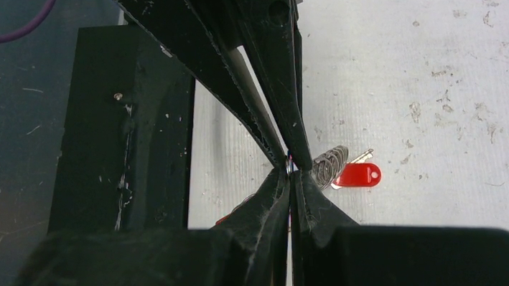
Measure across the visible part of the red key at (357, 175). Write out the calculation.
Physical span ≈ 2.2 cm
Edges: (357, 163), (357, 186)
Span in the image = 186 − 163 = 23 px
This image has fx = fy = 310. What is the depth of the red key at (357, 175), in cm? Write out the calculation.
Distance = focal length × physical span ÷ span in the image = 310 × 2.2 ÷ 23 = 29.7 cm
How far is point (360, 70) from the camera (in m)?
0.33
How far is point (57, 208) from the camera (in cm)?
30.3
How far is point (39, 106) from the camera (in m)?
0.33
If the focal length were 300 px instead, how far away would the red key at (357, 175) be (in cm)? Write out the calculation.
Distance = focal length × physical span ÷ span in the image = 300 × 2.2 ÷ 23 = 28.7 cm
